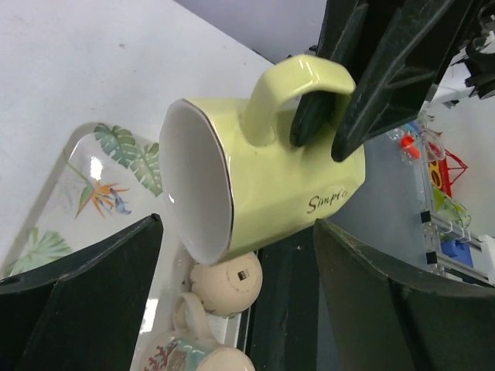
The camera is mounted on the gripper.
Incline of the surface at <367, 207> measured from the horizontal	0 degrees
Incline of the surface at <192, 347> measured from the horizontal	83 degrees
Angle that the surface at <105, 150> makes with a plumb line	88 degrees
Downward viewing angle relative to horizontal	52 degrees
